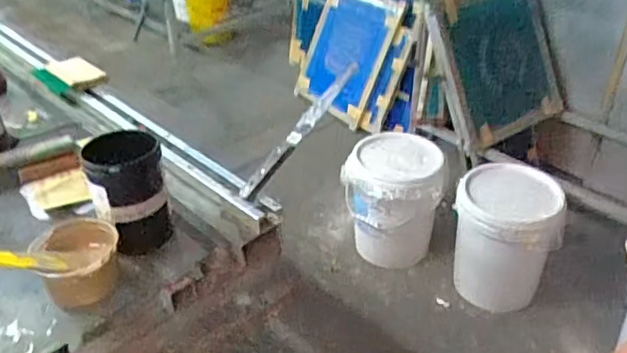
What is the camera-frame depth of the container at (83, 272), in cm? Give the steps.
Edges: (27, 250), (116, 250)
Actual size across the line of sight: about 12.1 cm
Size in pixels = 116 - 27 = 89 px
Focal length: about 590 px
Distance from the camera = focal length * actual size / size in pixels = 590 * 12.1 / 89 = 80.2 cm
